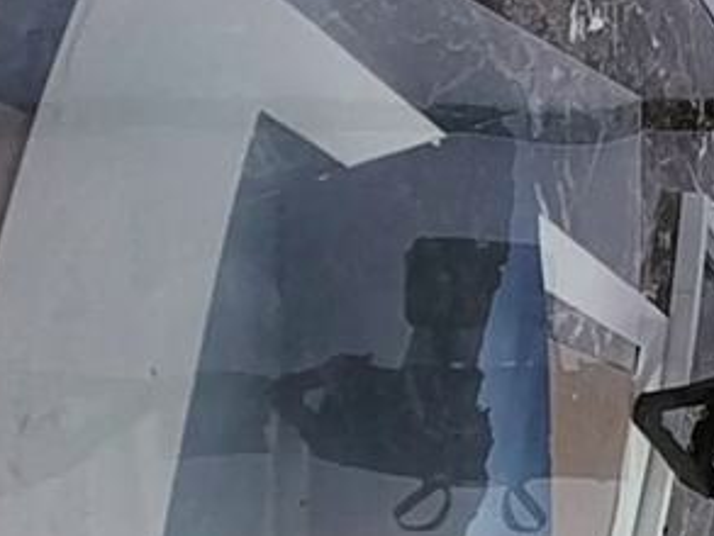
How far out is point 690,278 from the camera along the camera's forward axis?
46.1 cm

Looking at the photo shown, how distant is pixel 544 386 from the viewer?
12.24 inches

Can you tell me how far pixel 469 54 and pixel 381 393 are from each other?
10.7 cm

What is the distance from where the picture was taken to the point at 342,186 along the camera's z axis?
203mm

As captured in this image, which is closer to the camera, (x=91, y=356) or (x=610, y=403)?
(x=91, y=356)

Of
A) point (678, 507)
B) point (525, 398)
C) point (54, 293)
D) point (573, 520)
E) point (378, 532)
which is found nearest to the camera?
point (54, 293)

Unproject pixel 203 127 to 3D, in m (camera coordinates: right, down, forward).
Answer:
(-0.031, -0.028, 0.165)

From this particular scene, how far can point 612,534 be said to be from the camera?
40.8 cm

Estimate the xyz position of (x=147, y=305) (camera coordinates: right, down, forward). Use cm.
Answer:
(-4.0, 0.7, 15.5)

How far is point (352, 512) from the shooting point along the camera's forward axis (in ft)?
0.70

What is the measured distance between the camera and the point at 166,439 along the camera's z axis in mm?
160

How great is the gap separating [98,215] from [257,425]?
6.2 cm

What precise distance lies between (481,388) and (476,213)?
57mm

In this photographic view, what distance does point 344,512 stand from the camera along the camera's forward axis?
21.0 cm

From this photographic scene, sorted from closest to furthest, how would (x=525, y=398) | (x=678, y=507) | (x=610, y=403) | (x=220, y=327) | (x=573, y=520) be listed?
(x=220, y=327), (x=525, y=398), (x=573, y=520), (x=610, y=403), (x=678, y=507)

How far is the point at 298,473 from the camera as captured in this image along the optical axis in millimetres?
194

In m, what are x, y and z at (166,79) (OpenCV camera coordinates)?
(-0.037, -0.036, 0.156)

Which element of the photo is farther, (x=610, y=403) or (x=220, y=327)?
(x=610, y=403)

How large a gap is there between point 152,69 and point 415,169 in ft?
0.31

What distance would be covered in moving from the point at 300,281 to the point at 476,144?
9.2 centimetres

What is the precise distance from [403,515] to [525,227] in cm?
11.2

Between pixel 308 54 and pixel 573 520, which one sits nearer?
pixel 308 54

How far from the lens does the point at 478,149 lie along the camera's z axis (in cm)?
25.8
